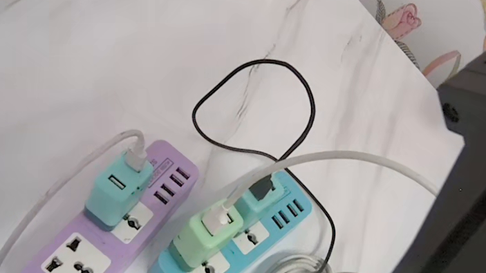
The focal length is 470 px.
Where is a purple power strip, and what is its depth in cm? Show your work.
Position in the image: (74, 271)
Edges: (83, 212), (135, 258)
Size in the image = √((135 - 83)² + (258 - 212)²) = 69 px
Real size ≈ 4.9 cm
Distance = focal length · real size / size in the image = 470 · 4.9 / 69 = 33.4 cm
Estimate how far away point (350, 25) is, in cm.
71.1
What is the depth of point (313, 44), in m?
0.639
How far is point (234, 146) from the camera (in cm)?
48.1
